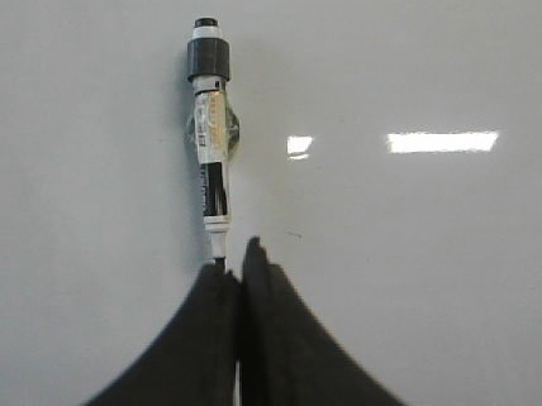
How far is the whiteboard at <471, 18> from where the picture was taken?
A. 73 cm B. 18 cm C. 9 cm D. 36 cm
D

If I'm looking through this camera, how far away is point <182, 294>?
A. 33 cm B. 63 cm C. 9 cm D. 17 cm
A

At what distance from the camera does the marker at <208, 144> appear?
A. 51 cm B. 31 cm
B

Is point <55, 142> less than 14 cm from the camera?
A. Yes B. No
B

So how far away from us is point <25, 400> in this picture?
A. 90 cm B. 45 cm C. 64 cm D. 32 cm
D

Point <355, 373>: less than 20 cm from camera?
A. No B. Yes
B

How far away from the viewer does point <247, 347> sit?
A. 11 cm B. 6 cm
A

